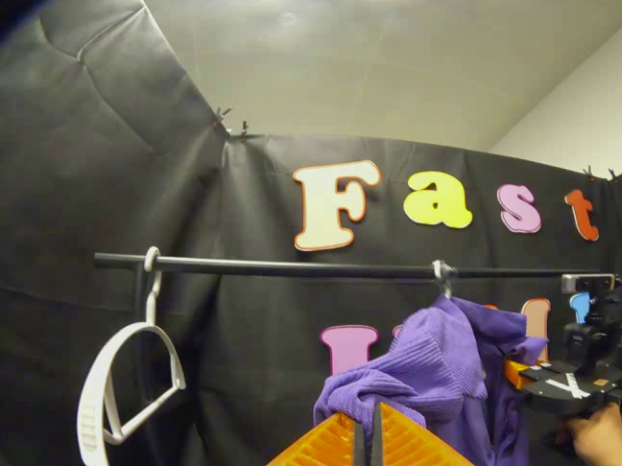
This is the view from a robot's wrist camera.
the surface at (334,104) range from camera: 85.9 inches
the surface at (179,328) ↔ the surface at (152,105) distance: 21.9 inches
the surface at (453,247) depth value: 32.0 inches
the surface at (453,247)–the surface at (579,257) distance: 21.8 inches
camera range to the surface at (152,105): 22.6 inches
